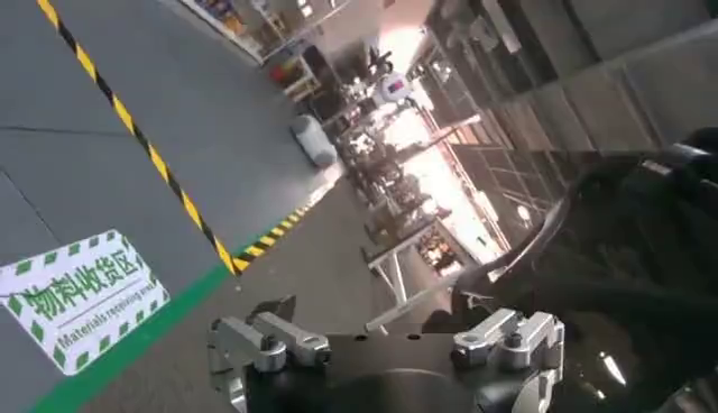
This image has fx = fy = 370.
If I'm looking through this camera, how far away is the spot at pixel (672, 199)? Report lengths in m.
about 0.614 metres
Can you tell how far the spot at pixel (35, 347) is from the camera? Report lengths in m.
about 0.533 metres
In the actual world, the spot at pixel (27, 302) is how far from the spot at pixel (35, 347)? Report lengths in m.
about 0.071 metres
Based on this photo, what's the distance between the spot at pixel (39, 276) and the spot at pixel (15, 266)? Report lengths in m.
about 0.036 metres
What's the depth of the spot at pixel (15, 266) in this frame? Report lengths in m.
about 0.563 metres
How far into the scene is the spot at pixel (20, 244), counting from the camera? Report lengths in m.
about 0.588 metres
